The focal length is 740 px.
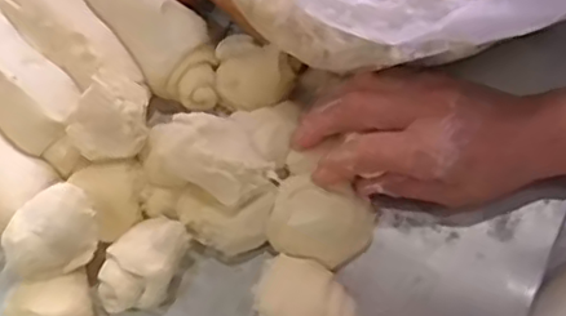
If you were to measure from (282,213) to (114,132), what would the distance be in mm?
115

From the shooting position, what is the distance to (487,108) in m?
0.457

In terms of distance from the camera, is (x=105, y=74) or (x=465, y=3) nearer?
(x=465, y=3)

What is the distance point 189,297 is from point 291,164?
110 millimetres

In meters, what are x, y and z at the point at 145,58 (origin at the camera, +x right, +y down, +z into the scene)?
(-0.091, -0.066, 0.497)

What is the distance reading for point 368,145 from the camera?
43.4 centimetres

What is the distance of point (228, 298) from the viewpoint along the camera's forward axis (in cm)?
48.6

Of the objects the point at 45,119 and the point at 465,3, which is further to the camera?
the point at 45,119

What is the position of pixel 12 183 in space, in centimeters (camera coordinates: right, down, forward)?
(-16.9, 1.6, 46.8)

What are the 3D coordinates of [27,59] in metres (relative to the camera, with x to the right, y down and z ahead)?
(-0.165, -0.064, 0.486)

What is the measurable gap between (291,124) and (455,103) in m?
0.105

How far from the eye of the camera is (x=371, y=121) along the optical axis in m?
0.441

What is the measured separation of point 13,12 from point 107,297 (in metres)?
0.204

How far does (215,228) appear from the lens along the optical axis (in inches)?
18.17

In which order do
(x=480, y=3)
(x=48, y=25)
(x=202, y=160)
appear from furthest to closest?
(x=48, y=25) → (x=202, y=160) → (x=480, y=3)

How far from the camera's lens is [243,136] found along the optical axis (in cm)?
46.6

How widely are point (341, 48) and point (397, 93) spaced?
1.73 inches

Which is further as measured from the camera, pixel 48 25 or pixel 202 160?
pixel 48 25

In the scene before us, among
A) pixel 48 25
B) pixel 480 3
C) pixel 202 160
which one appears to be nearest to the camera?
pixel 480 3

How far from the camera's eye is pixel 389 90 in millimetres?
447

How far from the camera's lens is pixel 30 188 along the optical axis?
46.7 cm

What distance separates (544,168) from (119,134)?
0.264 m

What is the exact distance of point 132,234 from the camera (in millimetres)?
463
